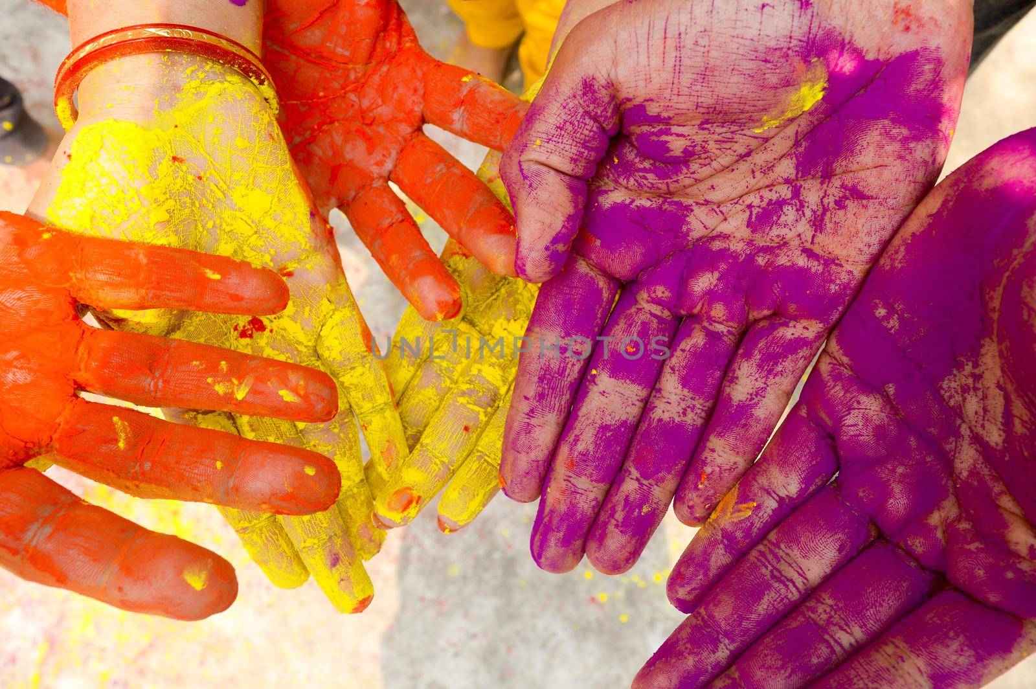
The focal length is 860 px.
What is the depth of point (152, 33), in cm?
28.4
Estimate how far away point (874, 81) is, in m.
0.274
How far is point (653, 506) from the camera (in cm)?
29.8
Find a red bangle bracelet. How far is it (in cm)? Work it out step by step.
Position in the image: (153, 45)
Edge pixels: (58, 67), (251, 51)
Apparent size = sqrt((251 - 58)^2 + (67 - 51)^2) = 194 px
Real size ≈ 6.5 cm
Depth = focal length * real size / apparent size = 860 * 6.5 / 194 = 28.8 cm
